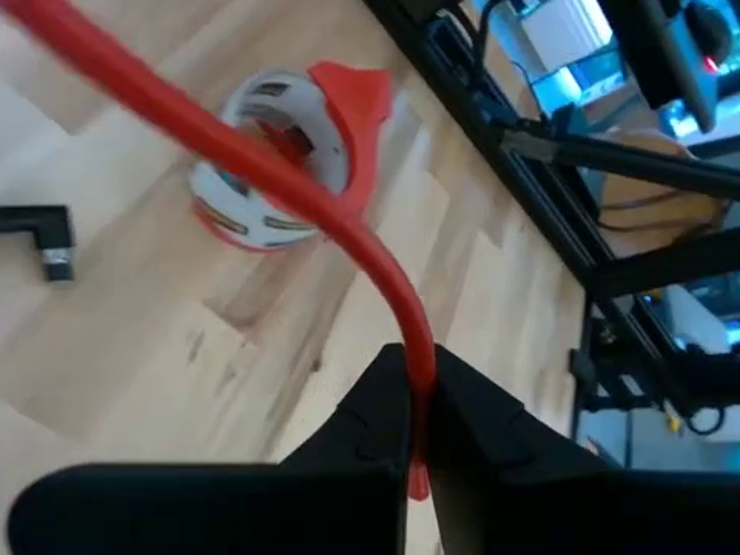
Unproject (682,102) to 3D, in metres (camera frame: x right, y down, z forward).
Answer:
(0.444, -0.249, 0.719)

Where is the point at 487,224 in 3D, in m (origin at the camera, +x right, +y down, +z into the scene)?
(0.108, -0.049, 0.462)

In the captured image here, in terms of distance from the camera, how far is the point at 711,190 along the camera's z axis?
1.425ft

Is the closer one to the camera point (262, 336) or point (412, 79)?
point (262, 336)

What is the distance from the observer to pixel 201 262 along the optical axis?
0.25 m

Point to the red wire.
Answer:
(262, 167)

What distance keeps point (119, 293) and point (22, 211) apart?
52mm

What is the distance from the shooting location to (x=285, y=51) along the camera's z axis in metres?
0.34

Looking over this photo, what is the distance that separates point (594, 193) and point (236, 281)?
474 mm

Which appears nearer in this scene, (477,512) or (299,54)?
(477,512)

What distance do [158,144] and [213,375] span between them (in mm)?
122

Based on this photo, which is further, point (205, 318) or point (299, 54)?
point (299, 54)

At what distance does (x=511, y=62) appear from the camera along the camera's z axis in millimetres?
564

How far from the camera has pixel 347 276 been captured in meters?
0.32

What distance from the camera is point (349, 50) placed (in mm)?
384

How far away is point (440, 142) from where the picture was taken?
1.440 ft

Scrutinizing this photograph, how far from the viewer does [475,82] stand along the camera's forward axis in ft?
1.49

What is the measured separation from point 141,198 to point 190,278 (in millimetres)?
45
